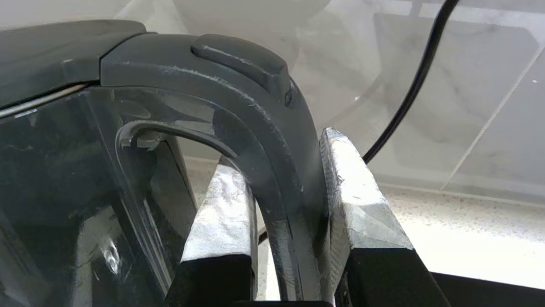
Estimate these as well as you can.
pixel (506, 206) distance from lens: 12.8 inches
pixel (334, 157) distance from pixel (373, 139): 7.3 inches
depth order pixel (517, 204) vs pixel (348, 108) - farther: pixel (517, 204)
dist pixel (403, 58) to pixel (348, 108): 2.2 inches
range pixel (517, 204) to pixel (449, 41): 7.8 inches
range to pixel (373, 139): 11.2 inches
